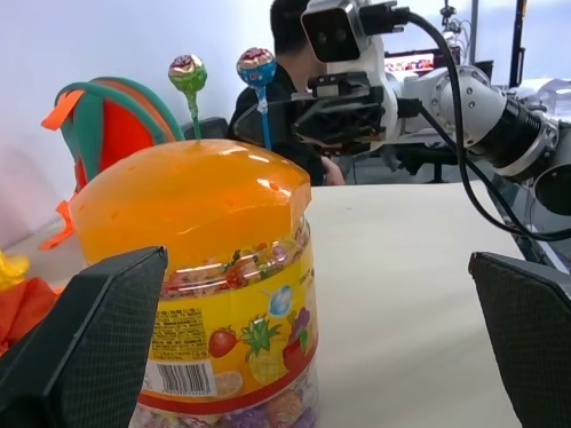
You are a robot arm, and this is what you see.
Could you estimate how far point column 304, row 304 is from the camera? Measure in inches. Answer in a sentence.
The range from the camera to point column 304, row 304 is 9.6 inches.
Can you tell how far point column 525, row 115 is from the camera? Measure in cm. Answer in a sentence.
Measured from the camera, point column 525, row 115 is 38.5 centimeters away.
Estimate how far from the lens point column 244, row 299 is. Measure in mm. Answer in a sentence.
Point column 244, row 299 has a depth from the camera of 219 millimeters.
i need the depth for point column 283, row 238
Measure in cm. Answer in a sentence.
The distance between the lens and point column 283, row 238 is 22.1 centimeters.
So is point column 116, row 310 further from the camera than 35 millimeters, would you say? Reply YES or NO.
YES
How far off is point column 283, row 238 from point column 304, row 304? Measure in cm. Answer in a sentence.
The estimated distance from point column 283, row 238 to point column 304, row 304 is 4.5 centimeters.
